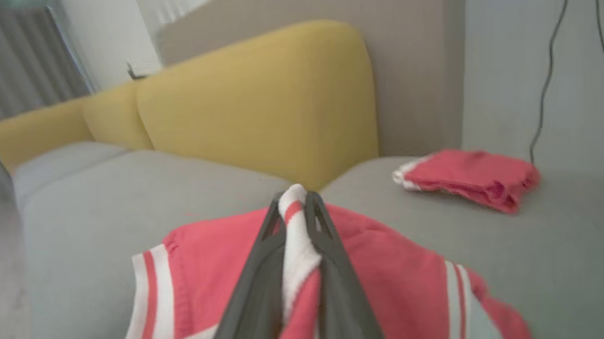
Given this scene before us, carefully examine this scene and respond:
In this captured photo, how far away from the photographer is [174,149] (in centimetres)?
121.2

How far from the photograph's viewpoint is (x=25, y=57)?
7.911 ft

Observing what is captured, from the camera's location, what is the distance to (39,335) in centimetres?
35.7

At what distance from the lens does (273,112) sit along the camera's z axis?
0.692 m

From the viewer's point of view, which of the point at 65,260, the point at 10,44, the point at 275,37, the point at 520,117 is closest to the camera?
the point at 65,260

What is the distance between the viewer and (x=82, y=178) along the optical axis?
3.279 feet

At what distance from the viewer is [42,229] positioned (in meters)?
0.656

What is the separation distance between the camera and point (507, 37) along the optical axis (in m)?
0.797

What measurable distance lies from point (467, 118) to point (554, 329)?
0.894 meters

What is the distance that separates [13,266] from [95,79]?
196.4 cm

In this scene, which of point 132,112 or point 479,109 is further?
point 132,112

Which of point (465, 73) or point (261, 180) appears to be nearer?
point (261, 180)

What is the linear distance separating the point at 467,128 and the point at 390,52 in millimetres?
443

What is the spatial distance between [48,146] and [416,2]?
103.70 inches

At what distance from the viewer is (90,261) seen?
46.7 cm

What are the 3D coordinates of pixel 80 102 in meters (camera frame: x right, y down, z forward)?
(-1.813, -0.548, 2.106)

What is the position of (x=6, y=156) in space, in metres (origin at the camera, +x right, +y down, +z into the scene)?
(-2.205, -0.102, 1.844)
